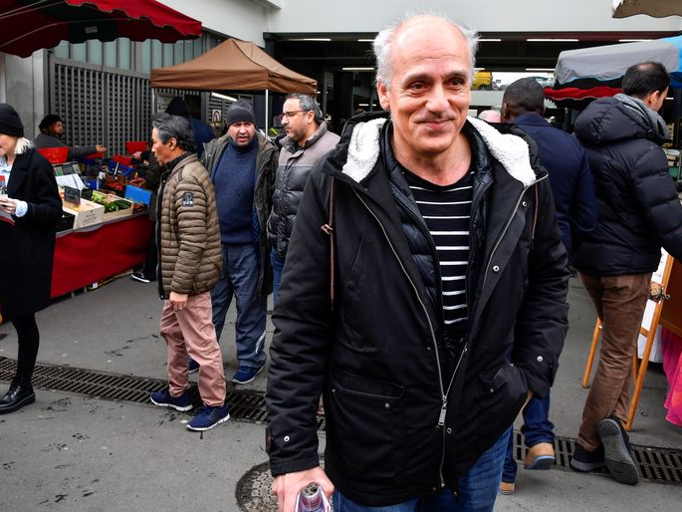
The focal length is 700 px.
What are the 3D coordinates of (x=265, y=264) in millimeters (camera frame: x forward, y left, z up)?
(5325, 577, -64)

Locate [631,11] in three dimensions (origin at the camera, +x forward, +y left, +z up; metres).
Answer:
(4.87, -2.02, 1.70)

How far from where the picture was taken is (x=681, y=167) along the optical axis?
10.9 metres

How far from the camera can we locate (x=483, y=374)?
6.36 feet

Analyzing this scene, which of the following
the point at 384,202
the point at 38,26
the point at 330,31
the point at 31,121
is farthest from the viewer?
the point at 330,31

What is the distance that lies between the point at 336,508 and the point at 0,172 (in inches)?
144

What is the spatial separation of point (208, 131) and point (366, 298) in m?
9.17

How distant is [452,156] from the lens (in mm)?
1999

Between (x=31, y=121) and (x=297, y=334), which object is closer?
(x=297, y=334)

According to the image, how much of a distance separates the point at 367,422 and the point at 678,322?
145 inches

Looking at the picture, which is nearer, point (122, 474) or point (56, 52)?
point (122, 474)

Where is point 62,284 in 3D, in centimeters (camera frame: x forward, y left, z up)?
(720, 288, -29)

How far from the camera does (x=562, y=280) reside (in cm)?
223

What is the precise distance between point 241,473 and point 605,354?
219 cm

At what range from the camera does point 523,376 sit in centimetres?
212

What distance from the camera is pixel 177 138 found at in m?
4.43

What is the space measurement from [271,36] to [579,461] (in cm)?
1418

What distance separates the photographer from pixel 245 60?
9.90m

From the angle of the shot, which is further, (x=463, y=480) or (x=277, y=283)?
(x=277, y=283)

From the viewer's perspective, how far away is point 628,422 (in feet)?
15.0

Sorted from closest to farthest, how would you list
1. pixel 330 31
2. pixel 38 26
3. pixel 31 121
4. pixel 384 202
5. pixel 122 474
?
pixel 384 202, pixel 122 474, pixel 38 26, pixel 31 121, pixel 330 31

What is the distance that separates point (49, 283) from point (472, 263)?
3692 millimetres

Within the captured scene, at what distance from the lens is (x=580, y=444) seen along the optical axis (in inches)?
161
